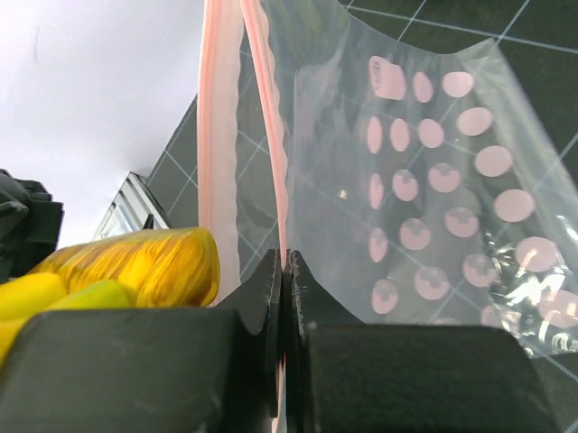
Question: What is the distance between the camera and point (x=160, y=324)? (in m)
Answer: 0.034m

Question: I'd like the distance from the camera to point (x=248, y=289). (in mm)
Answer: 98mm

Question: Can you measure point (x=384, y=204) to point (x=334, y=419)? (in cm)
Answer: 30.5cm

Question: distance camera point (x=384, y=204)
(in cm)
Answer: 32.2cm

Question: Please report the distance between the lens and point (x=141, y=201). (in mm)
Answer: 639mm

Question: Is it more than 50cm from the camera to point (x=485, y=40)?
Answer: no

